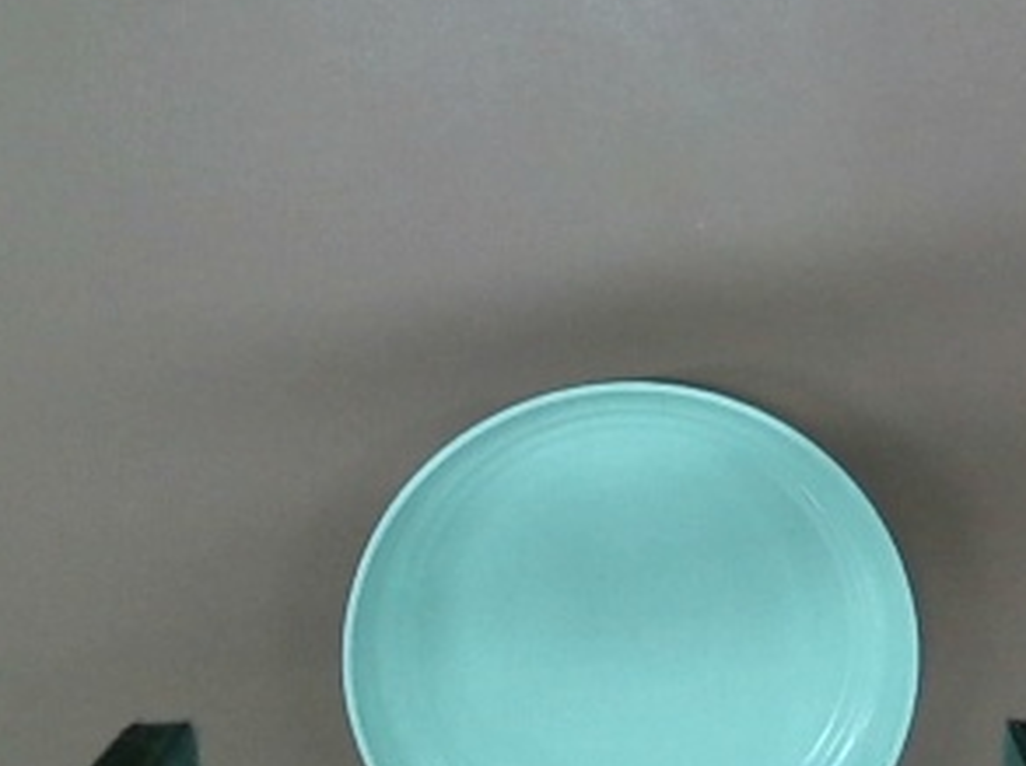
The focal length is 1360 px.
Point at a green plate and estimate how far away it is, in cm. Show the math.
Pixel: (635, 634)
Edge pixels: (344, 657), (915, 657)
Size in the image = 915 - 344 = 571 px
Physical size ≈ 19.6 cm
Depth = focal length · physical size / size in the image = 1360 · 19.6 / 571 = 46.7 cm
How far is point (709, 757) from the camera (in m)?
0.488
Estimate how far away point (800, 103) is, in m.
0.472
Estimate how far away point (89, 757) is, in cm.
49.2
